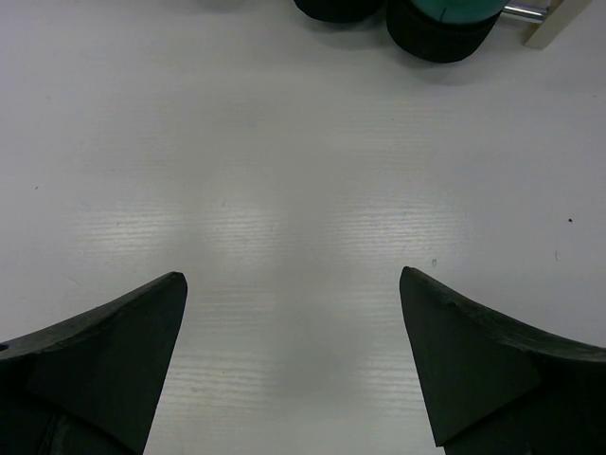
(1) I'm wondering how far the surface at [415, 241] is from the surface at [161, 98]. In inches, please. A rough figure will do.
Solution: 9 in
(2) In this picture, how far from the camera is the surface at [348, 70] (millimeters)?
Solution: 297 mm
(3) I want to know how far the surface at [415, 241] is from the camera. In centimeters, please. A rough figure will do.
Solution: 28 cm
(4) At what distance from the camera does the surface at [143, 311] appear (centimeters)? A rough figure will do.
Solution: 11 cm
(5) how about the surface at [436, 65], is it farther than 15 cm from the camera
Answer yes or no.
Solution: Yes
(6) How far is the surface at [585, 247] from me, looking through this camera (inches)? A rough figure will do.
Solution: 11 in
